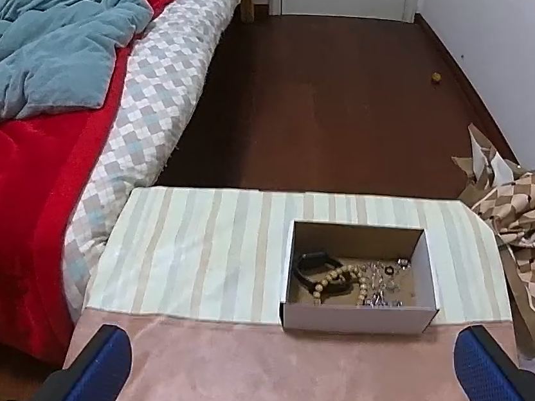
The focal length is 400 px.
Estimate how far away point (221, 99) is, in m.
1.594
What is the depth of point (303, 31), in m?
2.096
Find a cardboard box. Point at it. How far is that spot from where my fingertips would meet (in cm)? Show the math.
Where the fingertips would meet: at (289, 315), depth ~ 13.1 cm
Cardboard box: at (353, 244), depth ~ 52.2 cm
Ahead = object depth - fingertip depth = 52.2 - 13.1 = 39.1 cm
Right of the fingertips ~ 8.5 cm
Down from the fingertips ~ 0.8 cm
Straight-line distance = sqrt(ahead**2 + right**2 + down**2) = sqrt(39.1**2 + 8.5**2 + 0.8**2) = 40.0 cm
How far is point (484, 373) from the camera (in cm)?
8.9
